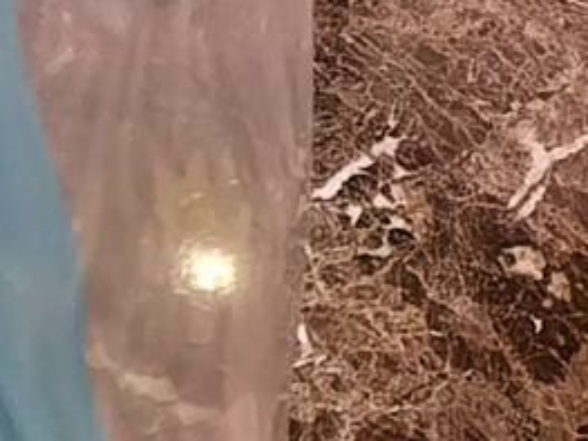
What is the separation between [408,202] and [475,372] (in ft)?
0.216

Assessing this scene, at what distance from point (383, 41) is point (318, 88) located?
0.112 feet

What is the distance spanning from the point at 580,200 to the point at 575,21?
82 mm

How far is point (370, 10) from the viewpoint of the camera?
31.1cm

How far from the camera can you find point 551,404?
0.793 feet

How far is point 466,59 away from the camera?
0.297 m

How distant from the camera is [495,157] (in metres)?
0.279

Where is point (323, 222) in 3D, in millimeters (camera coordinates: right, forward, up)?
(10, 278, -1)

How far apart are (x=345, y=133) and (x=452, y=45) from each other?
0.059 m

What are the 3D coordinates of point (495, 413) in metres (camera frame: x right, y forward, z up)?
(0.068, 0.243, -0.062)

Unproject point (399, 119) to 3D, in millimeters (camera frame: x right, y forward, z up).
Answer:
(40, 290, 38)

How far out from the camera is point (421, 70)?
0.975ft

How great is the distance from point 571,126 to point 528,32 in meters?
0.045

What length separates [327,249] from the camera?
273mm

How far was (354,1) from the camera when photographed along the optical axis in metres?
0.314

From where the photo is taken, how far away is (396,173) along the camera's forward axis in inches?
11.06

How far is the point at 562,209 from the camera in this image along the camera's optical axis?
0.879 ft
